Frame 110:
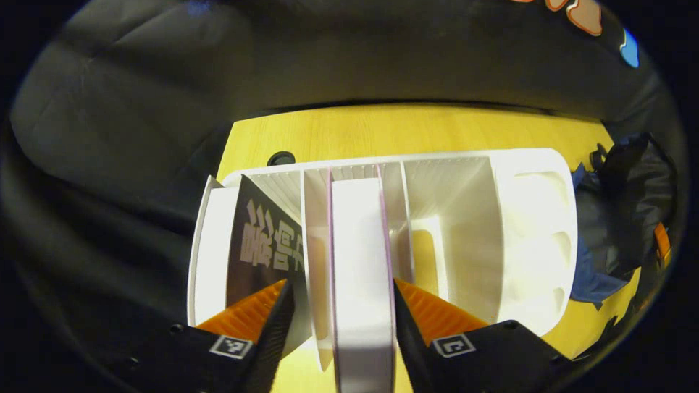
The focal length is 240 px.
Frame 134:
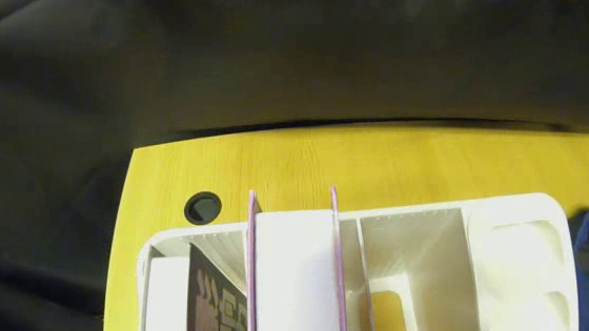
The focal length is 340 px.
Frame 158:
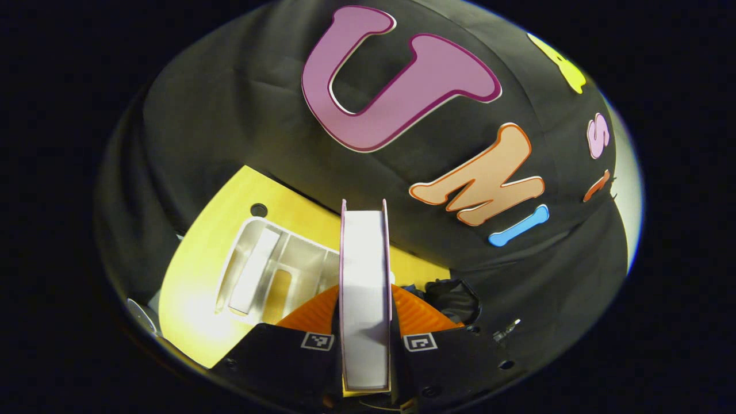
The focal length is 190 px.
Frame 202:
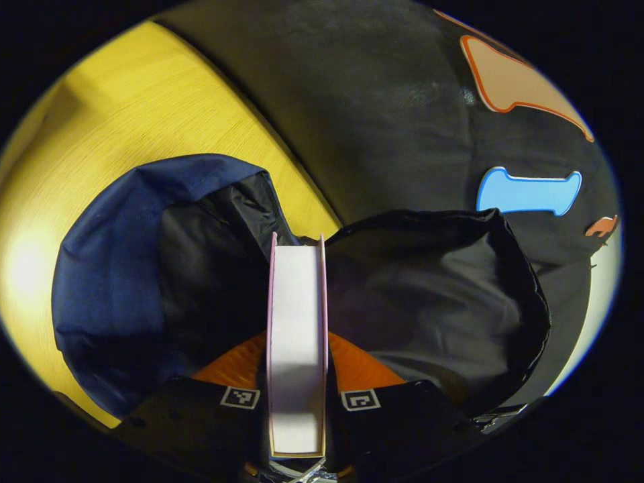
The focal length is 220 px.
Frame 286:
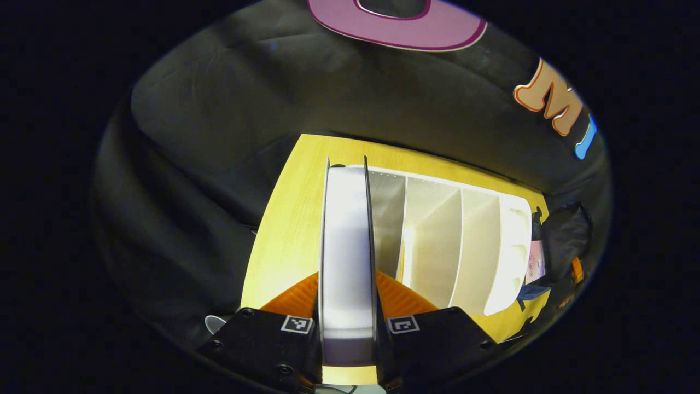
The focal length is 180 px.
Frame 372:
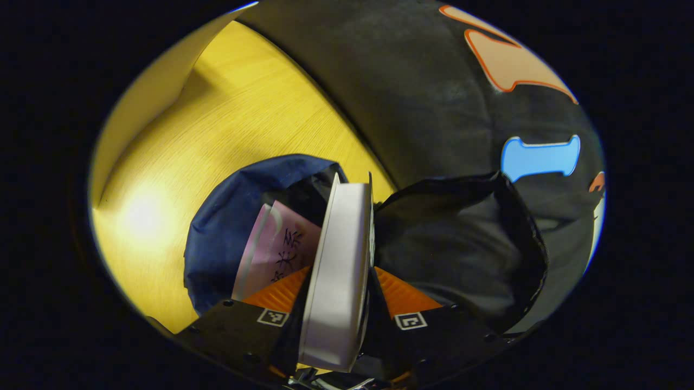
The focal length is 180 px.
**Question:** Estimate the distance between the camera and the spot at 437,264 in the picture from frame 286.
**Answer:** 0.233 m

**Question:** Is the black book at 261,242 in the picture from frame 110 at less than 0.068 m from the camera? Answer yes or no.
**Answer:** no

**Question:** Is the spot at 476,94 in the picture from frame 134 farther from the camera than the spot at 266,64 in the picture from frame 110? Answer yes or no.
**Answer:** yes

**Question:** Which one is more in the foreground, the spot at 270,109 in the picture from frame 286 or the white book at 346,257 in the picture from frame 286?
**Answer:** the white book at 346,257 in the picture from frame 286

